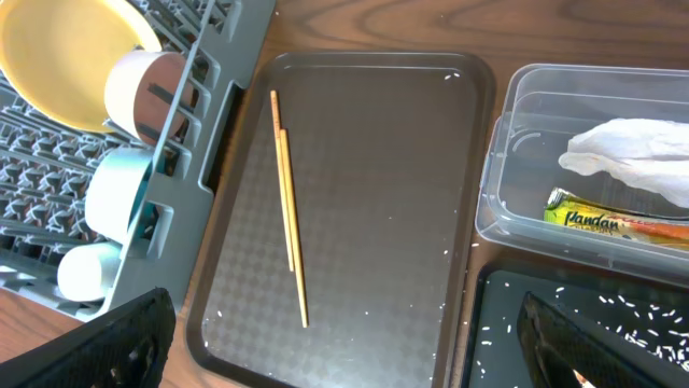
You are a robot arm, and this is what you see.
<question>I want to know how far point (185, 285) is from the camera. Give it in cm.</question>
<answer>43.6cm</answer>
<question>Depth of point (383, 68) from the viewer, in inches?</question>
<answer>17.0in</answer>
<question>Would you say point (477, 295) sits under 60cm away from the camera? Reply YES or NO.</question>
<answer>YES</answer>
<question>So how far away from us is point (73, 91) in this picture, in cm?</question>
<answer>42.8cm</answer>
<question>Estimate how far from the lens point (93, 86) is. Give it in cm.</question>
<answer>44.2cm</answer>
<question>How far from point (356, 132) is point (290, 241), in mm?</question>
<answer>153mm</answer>
